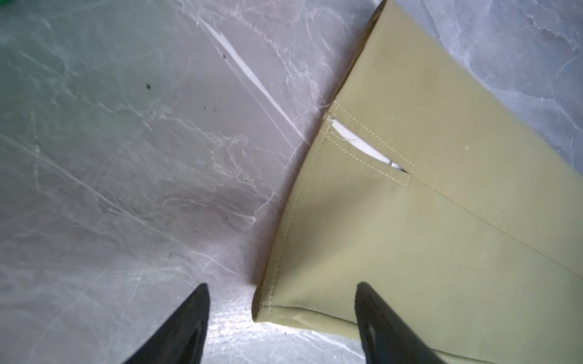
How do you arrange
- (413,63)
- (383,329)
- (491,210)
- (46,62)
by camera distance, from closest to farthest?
(383,329) < (46,62) < (413,63) < (491,210)

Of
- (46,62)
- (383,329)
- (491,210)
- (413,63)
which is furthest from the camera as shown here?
(491,210)

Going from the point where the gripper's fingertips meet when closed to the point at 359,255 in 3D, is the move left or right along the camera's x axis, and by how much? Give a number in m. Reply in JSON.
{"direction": "right", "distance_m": 0.058}

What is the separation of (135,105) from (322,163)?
0.13 meters

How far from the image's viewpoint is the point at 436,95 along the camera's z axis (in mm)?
168

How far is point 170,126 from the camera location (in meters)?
0.13

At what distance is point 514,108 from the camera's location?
218mm

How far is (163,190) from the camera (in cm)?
12.9

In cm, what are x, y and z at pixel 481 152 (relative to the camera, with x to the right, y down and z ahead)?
(17.9, -2.3, 18.6)

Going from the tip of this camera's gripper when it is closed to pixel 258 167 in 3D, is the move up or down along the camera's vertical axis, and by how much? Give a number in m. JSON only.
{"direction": "up", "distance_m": 0.058}

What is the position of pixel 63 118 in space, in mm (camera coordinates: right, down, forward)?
(-126, -32, 116)

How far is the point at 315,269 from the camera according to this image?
0.15 metres

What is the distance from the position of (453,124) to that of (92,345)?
0.29 meters

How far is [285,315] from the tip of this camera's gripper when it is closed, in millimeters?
59

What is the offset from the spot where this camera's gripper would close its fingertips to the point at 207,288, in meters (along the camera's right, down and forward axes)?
(-0.034, -0.005, -0.005)

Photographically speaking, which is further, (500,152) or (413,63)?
(500,152)

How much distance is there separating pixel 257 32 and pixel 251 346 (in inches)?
8.19

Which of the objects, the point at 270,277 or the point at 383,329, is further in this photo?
the point at 270,277

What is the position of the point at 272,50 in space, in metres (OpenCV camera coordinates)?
(-0.009, -0.088, 0.149)

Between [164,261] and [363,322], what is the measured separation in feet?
0.39

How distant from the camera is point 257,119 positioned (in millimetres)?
145

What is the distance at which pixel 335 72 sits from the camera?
161 mm

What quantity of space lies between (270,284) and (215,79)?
13.7 cm

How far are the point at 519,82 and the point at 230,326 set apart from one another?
0.36 m

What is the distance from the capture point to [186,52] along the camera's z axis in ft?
0.44

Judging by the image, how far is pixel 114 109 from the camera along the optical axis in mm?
122
